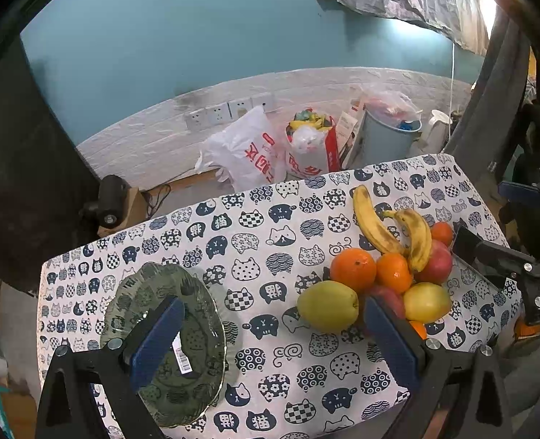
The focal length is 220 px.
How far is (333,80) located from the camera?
71.1cm

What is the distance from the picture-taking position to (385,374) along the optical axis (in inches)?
8.38

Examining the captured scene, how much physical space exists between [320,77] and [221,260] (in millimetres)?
750

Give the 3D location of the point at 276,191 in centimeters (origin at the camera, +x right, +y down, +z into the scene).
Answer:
(1.2, -4.9, 39.3)

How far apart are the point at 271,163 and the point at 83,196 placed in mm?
792

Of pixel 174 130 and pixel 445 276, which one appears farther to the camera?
pixel 174 130

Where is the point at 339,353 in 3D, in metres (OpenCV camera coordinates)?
(0.095, 0.180, 0.251)

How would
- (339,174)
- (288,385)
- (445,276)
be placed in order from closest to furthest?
(288,385)
(445,276)
(339,174)

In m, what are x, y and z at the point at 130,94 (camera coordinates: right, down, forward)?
(-0.493, -0.450, 0.579)

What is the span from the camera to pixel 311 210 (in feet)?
1.248

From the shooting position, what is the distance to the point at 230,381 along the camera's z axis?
0.231 meters

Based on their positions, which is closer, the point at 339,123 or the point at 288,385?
the point at 288,385

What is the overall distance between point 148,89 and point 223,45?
295mm

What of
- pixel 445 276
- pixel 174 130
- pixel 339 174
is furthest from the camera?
pixel 174 130

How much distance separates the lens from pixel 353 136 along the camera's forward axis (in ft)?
2.626

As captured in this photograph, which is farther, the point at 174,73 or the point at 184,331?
the point at 174,73

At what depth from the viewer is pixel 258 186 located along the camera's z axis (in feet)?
2.570

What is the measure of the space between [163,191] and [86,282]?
2.210 ft

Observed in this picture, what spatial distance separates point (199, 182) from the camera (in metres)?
0.976

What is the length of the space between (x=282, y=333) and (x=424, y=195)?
385 mm

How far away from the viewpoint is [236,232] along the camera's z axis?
35.3cm

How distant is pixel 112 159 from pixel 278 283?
2.924 feet

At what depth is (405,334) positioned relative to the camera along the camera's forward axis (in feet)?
0.229
